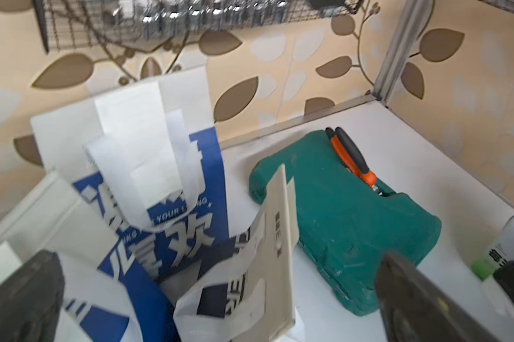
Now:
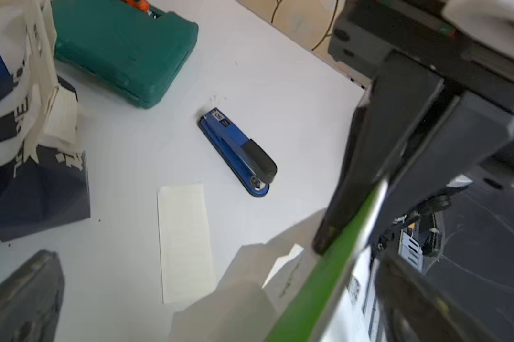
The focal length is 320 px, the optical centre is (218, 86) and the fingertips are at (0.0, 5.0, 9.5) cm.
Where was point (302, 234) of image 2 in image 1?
out of view
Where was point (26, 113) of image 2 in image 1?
[241, 299]
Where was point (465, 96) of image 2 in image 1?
out of view
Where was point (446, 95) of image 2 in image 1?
out of view
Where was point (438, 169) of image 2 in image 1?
out of view
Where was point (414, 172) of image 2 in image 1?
out of view
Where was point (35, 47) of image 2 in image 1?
[273, 239]
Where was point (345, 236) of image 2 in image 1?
out of view
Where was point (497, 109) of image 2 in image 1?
out of view
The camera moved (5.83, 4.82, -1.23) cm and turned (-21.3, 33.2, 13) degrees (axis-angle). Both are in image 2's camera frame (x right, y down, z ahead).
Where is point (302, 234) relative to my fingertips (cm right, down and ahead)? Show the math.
In image 1: out of view, so can't triangulate
Depth by eye ≈ 15.2 cm
Right of the camera ≈ 4.0 cm
Down from the camera ≈ 6.5 cm
From the fingertips = (right, down, depth) - fingertips = (4.0, 6.5, 15.2) - (0.0, 5.0, 9.5) = (4.0, 1.5, 5.7) cm
Would the fingertips close on that exact spot? no
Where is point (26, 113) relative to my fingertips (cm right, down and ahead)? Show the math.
In image 1: (241, 299)
Lens distortion: small, but non-square pixels can throw off triangulation
Depth by eye ≈ 29.1 cm
Right of the camera ≈ -17.5 cm
Down from the camera ≈ 2.2 cm
From the fingertips = (right, down, depth) - fingertips = (-17.5, 2.2, 29.1) - (0.0, 5.0, 9.5) = (-17.5, -2.8, 19.6) cm
Would the fingertips close on that exact spot? no
